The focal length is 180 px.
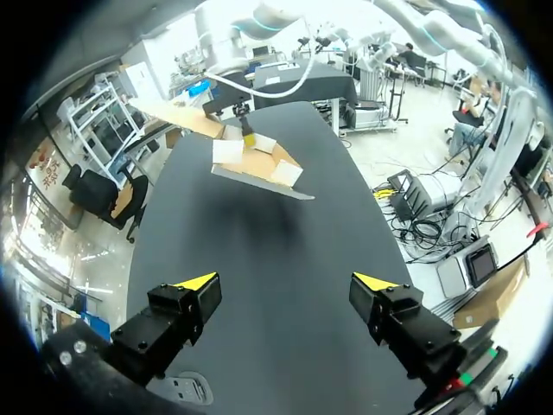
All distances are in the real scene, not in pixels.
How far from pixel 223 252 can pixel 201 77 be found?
15.042 feet

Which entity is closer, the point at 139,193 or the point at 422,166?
the point at 139,193

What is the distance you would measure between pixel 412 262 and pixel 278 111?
1.078 metres

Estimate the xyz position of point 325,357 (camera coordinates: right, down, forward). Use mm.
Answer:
(67, 237, 226)

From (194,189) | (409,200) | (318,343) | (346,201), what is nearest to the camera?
(318,343)

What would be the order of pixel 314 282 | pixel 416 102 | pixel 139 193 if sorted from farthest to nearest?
1. pixel 416 102
2. pixel 139 193
3. pixel 314 282

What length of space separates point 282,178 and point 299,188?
136 mm

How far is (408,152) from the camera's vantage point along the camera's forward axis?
148.7 centimetres

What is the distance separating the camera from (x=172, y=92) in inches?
120.52

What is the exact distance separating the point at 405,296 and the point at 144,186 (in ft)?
5.616

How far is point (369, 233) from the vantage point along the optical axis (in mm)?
337

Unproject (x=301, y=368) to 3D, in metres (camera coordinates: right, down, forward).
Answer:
(0.029, 0.258, 0.221)

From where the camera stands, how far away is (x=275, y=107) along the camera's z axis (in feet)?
2.426

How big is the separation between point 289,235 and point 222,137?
0.924 ft

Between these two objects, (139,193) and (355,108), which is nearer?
(139,193)

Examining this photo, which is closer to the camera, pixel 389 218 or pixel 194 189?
pixel 194 189

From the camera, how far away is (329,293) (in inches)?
11.42

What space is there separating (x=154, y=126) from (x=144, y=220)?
115.4 centimetres

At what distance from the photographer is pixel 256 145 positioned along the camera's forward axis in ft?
1.442

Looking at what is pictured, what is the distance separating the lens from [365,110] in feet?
4.844

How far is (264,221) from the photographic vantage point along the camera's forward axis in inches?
15.69

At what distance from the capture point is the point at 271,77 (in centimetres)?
114.9

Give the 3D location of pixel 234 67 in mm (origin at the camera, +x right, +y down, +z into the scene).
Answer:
(-107, -313, 284)
